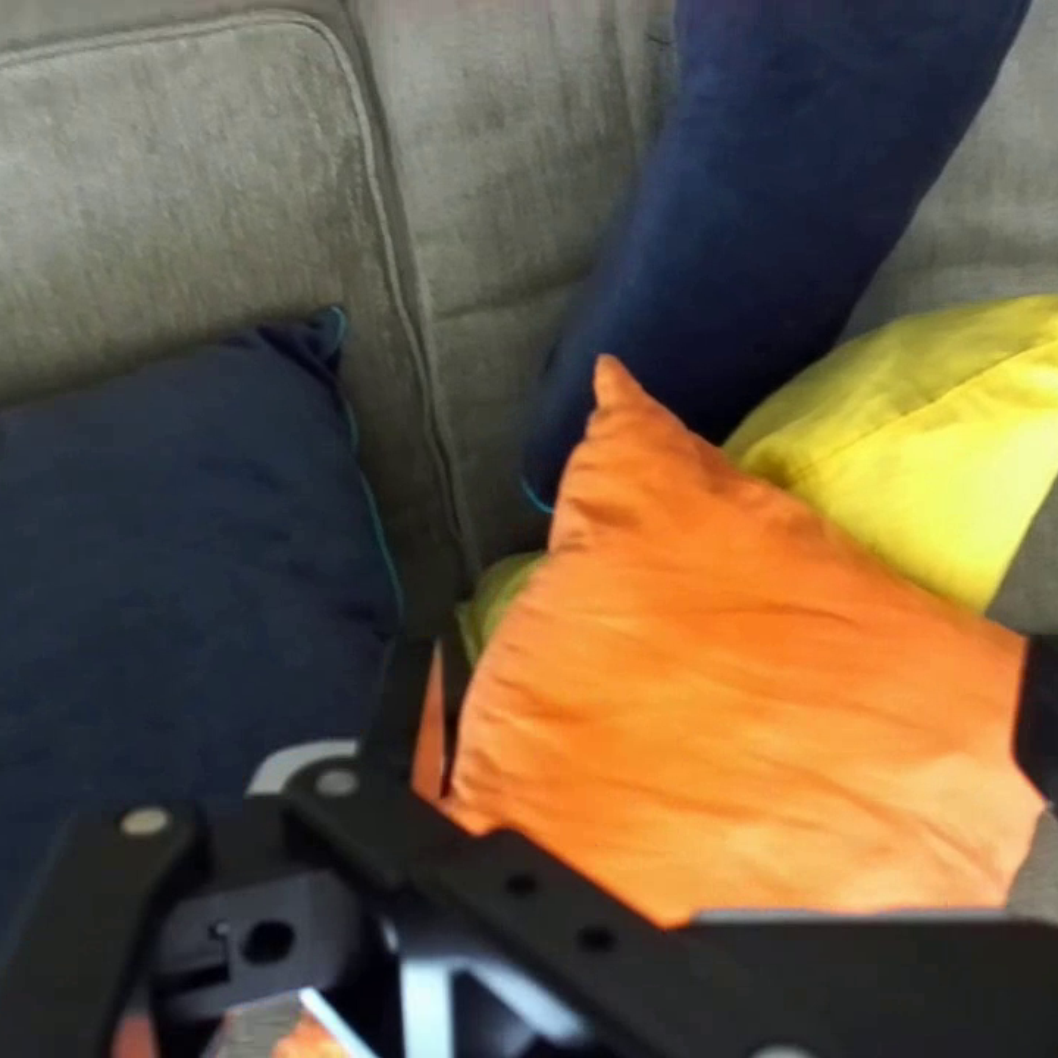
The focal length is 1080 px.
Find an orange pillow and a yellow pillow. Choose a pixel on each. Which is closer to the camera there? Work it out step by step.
Orange pillow: at (736, 722), depth ~ 49.7 cm
Yellow pillow: at (913, 435), depth ~ 58.1 cm
Compare the depths: 49.7 < 58.1
Closer to the camera: orange pillow
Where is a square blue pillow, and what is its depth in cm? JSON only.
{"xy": [63, 597], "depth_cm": 59.9}
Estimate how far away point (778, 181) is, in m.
0.582
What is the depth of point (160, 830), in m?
0.106
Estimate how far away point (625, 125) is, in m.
0.706
